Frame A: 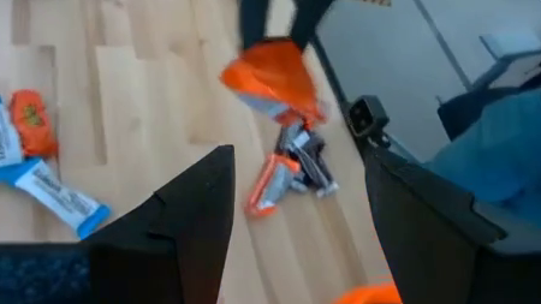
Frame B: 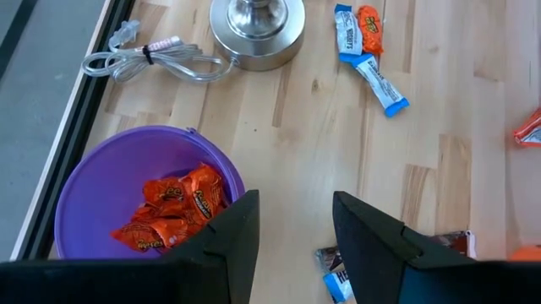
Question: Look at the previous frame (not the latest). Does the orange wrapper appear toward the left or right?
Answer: Left.

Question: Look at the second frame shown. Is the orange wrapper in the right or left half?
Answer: Right.

